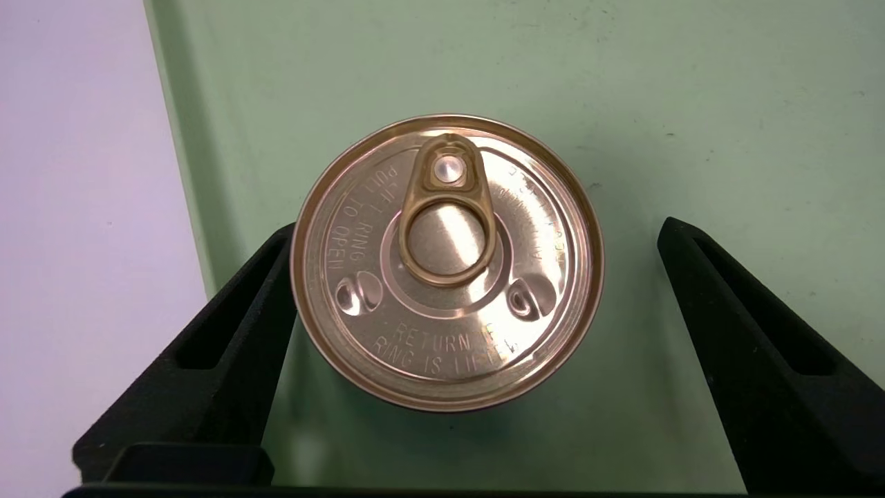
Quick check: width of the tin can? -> 6.6 centimeters
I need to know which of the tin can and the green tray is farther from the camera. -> the green tray
